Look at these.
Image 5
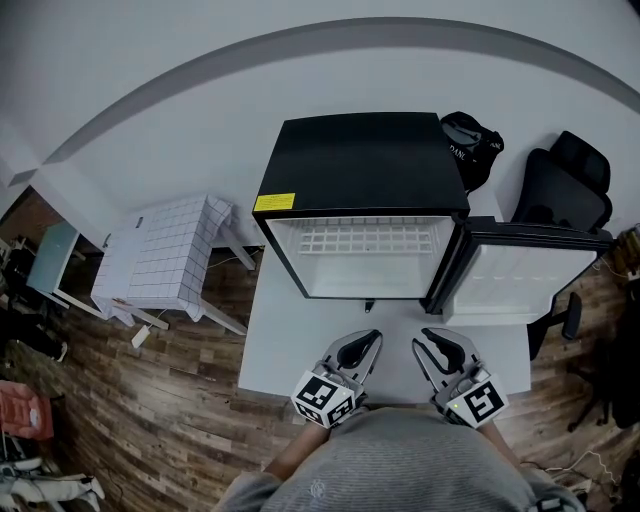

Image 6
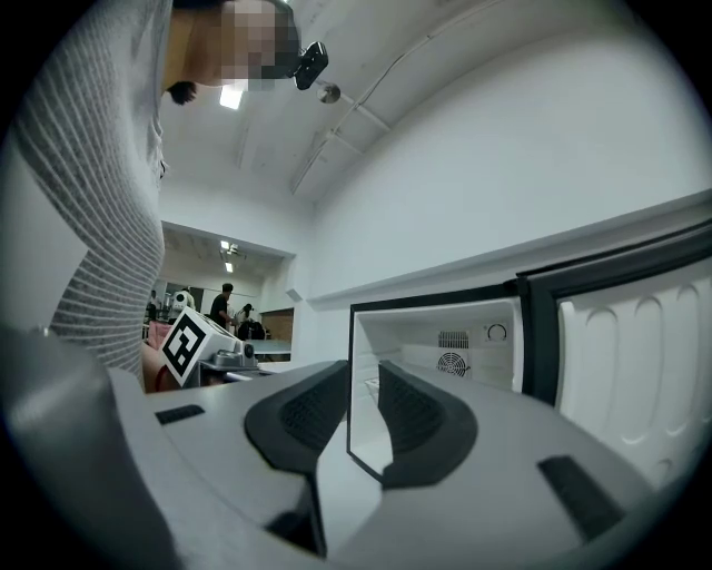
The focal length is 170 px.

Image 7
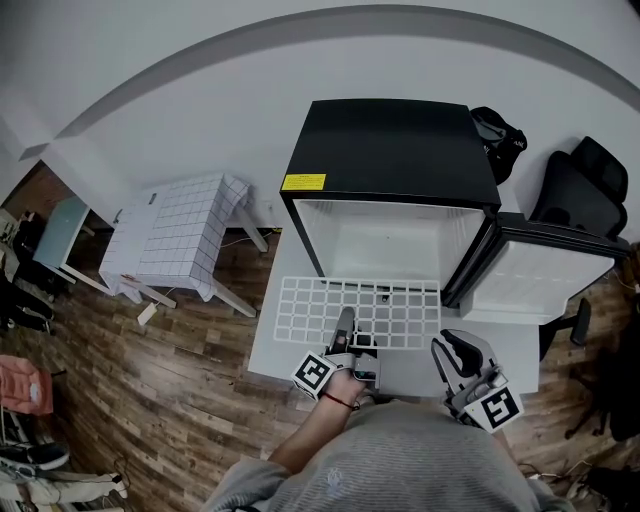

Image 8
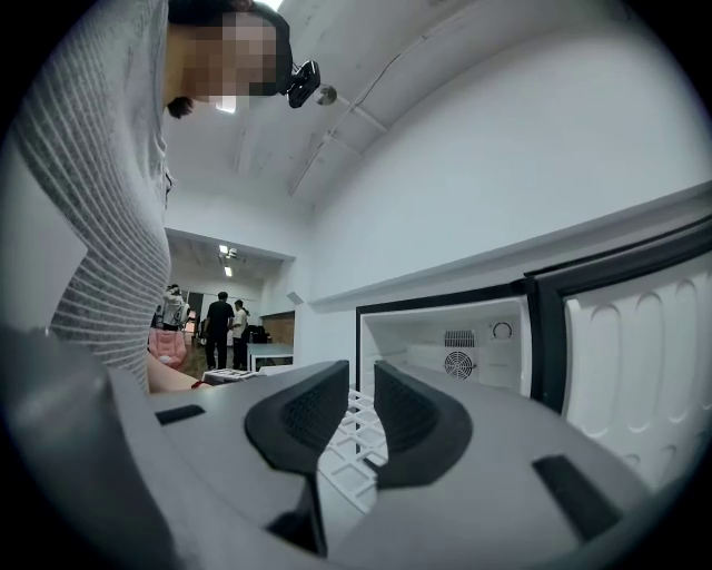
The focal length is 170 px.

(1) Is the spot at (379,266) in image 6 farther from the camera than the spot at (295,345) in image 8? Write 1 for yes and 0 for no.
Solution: 0
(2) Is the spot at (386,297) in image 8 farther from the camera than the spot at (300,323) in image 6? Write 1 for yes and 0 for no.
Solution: 0
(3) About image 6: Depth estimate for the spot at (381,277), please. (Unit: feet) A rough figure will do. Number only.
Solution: 4
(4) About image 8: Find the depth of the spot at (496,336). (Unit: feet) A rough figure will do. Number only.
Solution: 1
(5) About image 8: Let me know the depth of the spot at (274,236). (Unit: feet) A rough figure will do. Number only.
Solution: 7
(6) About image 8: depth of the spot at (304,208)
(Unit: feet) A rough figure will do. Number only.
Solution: 9
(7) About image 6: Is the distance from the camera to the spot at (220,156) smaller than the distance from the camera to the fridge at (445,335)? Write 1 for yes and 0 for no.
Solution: 0
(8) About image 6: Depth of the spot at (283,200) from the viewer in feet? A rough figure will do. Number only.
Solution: 8
